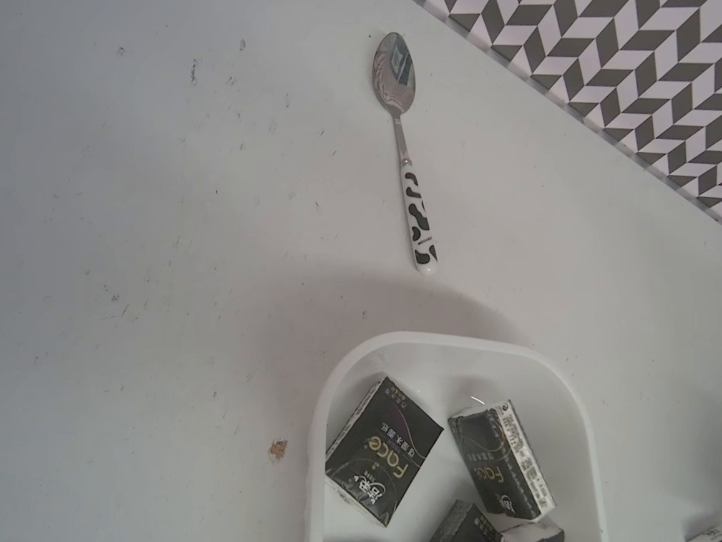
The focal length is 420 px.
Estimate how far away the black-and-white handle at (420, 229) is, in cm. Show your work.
True span ~ 8.8 cm
Edge pixels: (408, 162), (428, 274)
Span in the image = sqrt((428 - 408)**2 + (274 - 162)**2) = 114 px
Distance from the camera = focal length * true span / span in the image = 420 * 8.8 / 114 = 32.4 cm
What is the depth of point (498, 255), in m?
0.35
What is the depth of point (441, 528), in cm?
25.8
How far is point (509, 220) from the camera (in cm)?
36.7
